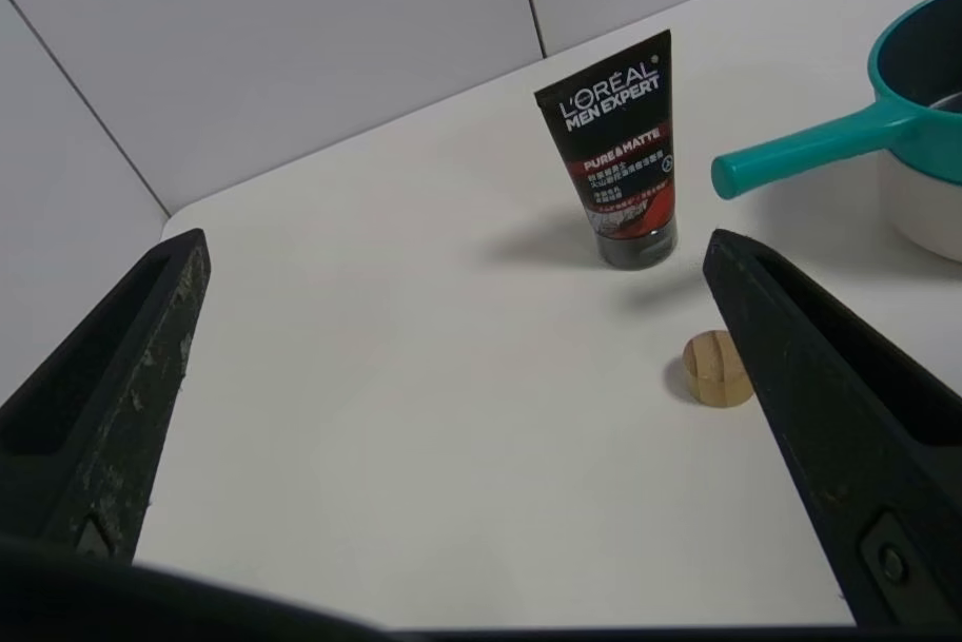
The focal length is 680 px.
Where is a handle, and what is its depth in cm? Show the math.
Location: (864, 132)
Opposite edges: (713, 183), (913, 112)
Span in the image = √((913 − 713)² + (183 − 112)²) = 212 px
Physical span ≈ 8.7 cm
Distance = focal length × physical span / span in the image = 680 × 8.7 / 212 = 27.9 cm
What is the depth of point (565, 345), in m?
0.386
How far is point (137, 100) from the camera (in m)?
0.617
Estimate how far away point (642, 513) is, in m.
0.303
